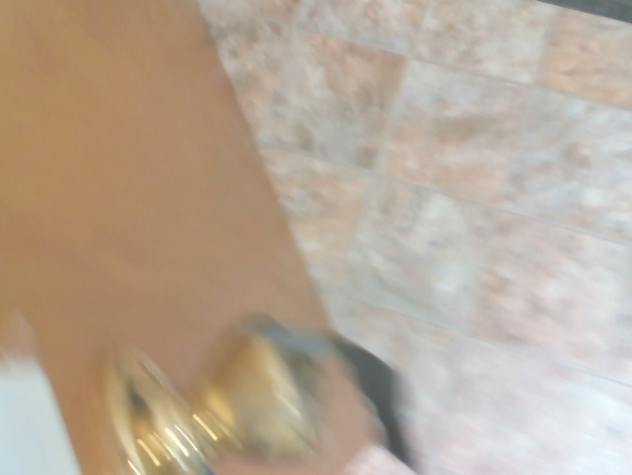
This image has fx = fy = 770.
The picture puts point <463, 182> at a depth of 119.3 centimetres.
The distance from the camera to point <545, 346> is 113.9 centimetres.
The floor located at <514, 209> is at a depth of 117.8 centimetres.
